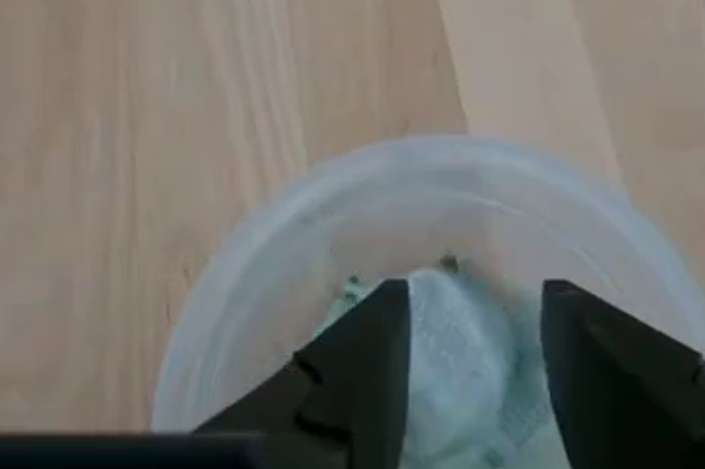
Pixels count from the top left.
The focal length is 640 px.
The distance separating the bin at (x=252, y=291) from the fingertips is 6.5 cm.
